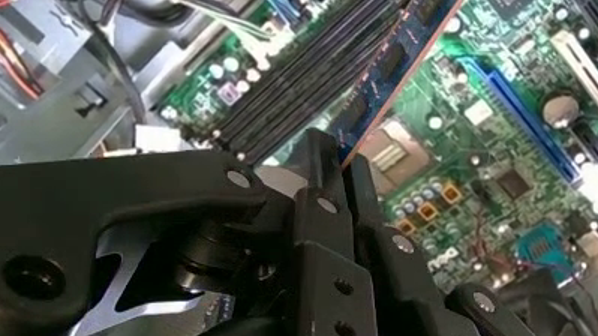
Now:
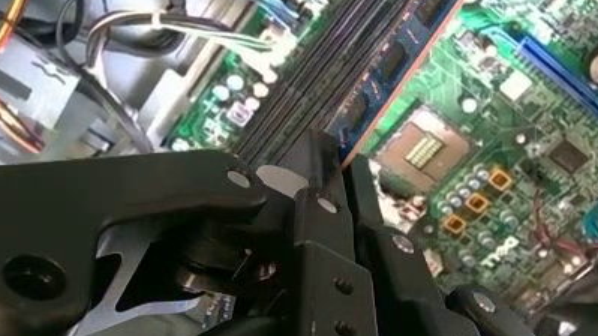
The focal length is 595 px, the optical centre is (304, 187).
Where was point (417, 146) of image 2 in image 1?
[384, 151]
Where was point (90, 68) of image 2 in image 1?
[103, 26]
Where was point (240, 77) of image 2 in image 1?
[236, 60]
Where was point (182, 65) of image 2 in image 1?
[184, 39]
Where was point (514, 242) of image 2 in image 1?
[454, 252]
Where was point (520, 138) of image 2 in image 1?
[475, 160]
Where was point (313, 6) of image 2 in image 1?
[314, 9]
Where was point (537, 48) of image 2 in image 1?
[502, 83]
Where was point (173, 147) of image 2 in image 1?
[162, 114]
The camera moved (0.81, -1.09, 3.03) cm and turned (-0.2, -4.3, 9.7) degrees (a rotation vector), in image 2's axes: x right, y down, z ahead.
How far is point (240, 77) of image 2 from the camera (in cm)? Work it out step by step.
Match in image 1: (236, 60)
Lens distortion: small
Corrected for the turn = (236, 60) rotated by (0.2, 4.3, -9.7) degrees = (260, 68)
Parallax in x = 260 - 240 = 20 px
Pixels from centre = 260 - 304 = -44 px
Depth = (focal length * move right - pixels from centre * move ahead) / parallax = (595 * 0.81 - (-44) * 3.03) / 20 = (481.95 - (-133.32)) / 20 = 615.27 / 20 = 30.8 cm
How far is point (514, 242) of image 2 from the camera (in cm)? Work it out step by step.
Match in image 1: (454, 252)
Lens distortion: small
Corrected for the turn = (454, 252) rotated by (0.2, 4.3, -9.7) degrees = (511, 221)
Parallax in y = 221 - 242 = -21 px
Pixels from centre = 221 - 187 = 34 px
Depth = (focal length * move down - pixels from centre * move ahead) / parallax = (595 * (-1.09) - 34 * 3.03) / (-21) = (-648.55 - 103.02) / (-21) = -751.57 / (-21) = 35.8 cm
